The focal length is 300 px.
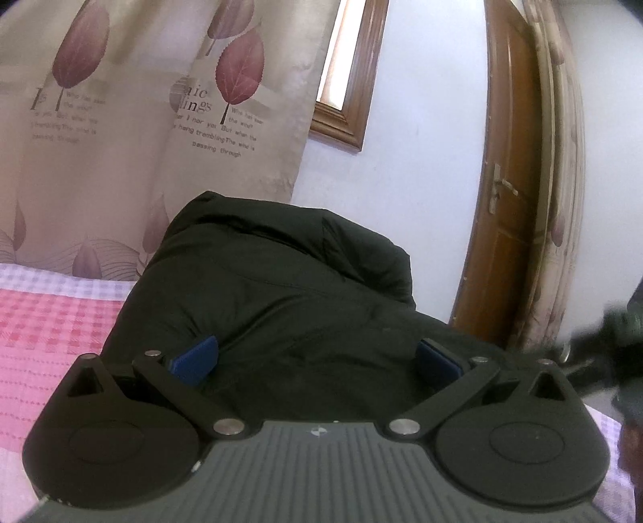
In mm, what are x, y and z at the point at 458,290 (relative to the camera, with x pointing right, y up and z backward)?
(454, -73, -895)

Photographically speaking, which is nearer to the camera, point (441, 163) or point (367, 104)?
point (367, 104)

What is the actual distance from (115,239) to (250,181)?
0.818 feet

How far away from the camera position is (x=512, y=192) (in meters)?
0.939

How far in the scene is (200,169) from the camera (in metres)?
0.420

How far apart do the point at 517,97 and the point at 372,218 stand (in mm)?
945

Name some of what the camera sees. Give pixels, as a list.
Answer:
- pink checked bed (48, 322)

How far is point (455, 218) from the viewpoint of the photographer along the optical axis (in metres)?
0.807

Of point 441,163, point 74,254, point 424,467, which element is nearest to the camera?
point 424,467

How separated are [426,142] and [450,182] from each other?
146 millimetres

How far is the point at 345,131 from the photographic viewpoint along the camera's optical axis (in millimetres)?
564

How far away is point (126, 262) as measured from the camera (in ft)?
1.398

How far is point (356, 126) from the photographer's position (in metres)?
0.573

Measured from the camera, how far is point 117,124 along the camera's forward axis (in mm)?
350

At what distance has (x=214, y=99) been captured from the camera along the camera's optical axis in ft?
1.256

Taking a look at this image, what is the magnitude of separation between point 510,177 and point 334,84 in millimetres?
794

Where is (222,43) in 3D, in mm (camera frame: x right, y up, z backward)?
(-146, 342, -346)

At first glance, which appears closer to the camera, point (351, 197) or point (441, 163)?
point (351, 197)
